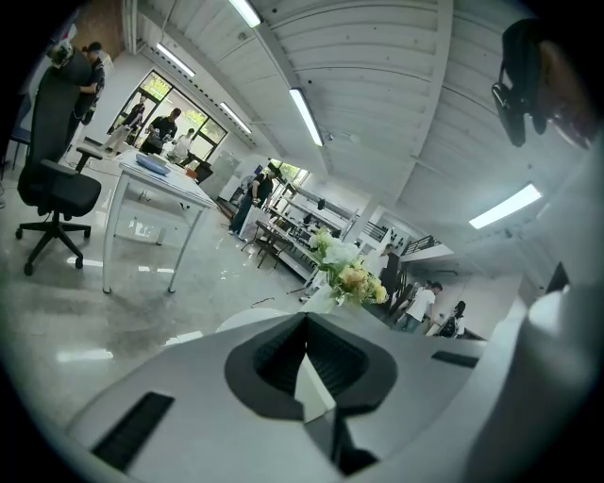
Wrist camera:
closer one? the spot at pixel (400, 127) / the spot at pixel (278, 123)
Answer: spot at pixel (400, 127)
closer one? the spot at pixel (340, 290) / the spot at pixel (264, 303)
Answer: spot at pixel (340, 290)
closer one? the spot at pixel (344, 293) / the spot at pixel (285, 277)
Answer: spot at pixel (344, 293)
